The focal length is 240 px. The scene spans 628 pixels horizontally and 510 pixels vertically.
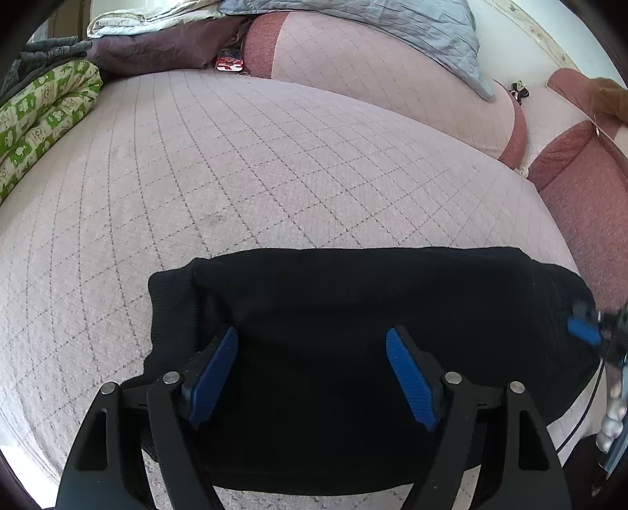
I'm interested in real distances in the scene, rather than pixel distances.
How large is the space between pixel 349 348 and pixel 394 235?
113 mm

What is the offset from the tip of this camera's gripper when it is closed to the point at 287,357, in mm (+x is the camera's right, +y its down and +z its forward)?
(-13, 14, -13)

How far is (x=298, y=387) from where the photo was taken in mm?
110

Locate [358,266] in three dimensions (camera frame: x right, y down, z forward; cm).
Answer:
(2.7, 0.2, 14.1)

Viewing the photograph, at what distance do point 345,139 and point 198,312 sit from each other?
0.26 m

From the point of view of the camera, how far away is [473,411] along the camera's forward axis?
0.05 m

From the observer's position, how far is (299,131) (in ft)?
0.86

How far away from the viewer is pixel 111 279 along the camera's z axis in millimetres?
120

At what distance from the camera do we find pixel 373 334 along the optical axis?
0.13 m

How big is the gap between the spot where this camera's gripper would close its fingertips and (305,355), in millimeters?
18

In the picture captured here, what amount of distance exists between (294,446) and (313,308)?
7.4 centimetres

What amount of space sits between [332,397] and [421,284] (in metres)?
0.09

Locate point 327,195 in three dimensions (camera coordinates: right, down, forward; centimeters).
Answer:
(1.3, -5.9, 20.5)

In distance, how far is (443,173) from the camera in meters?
0.29

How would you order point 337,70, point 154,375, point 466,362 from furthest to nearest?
point 337,70, point 466,362, point 154,375

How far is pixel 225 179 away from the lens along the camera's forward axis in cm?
19.1

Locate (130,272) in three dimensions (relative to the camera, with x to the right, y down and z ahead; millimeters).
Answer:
(-121, 6, 127)

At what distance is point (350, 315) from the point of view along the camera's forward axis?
5.14 inches

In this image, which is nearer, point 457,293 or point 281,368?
point 281,368

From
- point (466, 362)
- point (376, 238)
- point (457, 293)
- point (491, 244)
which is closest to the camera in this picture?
point (466, 362)

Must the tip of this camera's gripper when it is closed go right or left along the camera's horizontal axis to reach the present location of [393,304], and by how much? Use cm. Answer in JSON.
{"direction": "right", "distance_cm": 4.8}

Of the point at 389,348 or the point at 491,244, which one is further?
the point at 491,244

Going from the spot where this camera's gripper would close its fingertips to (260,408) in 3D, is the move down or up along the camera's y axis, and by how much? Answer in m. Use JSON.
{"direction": "down", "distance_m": 0.037}

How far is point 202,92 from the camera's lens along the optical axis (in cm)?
29.9

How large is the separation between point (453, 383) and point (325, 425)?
6.7 centimetres

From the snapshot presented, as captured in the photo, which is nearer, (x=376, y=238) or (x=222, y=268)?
(x=222, y=268)

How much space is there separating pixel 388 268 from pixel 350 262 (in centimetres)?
2.4
